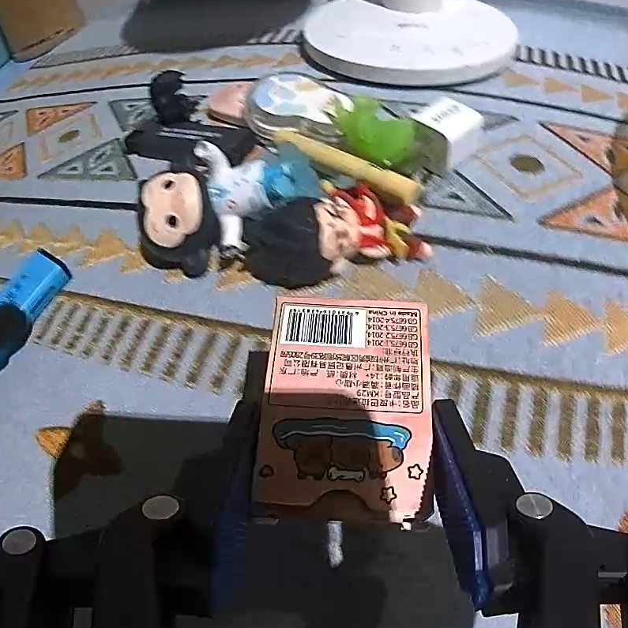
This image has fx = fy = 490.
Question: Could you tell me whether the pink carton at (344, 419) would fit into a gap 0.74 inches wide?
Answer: No

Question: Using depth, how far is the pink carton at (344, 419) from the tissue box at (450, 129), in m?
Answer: ~0.16 meters

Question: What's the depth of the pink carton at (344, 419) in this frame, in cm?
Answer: ~11 centimeters

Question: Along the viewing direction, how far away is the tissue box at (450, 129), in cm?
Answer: ~21 centimeters

